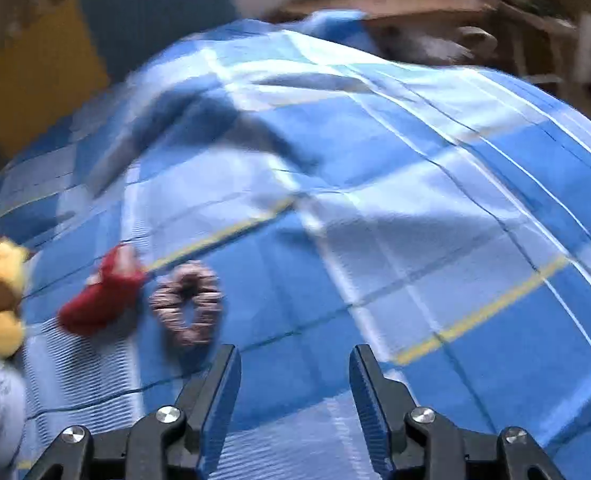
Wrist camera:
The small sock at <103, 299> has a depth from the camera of 227 mm.
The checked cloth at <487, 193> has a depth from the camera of 240 mm.
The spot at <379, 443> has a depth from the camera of 70 mm.
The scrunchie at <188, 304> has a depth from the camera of 236 mm.
